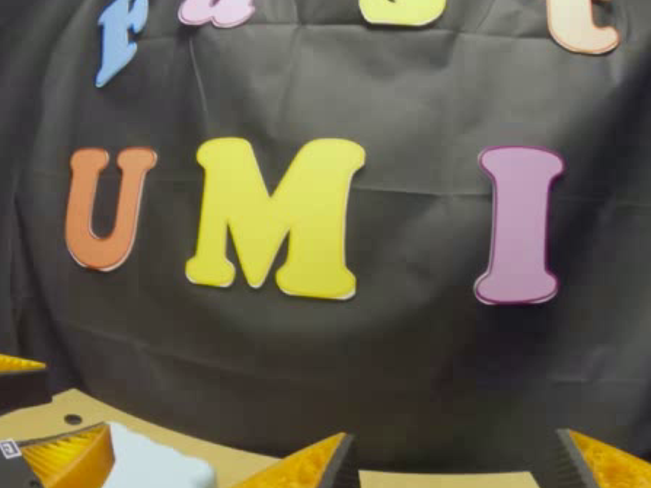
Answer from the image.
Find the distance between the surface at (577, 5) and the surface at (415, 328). 91.7 cm.
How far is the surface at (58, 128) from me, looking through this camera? 111.2 cm.
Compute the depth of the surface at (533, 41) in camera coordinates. 88.7 cm.
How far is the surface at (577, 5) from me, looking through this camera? 88.3 cm.
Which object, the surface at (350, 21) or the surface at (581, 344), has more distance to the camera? The surface at (350, 21).
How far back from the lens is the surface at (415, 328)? 85.5 cm.
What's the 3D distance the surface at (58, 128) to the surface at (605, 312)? 140.8 cm.
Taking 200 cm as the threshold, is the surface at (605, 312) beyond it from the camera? No.
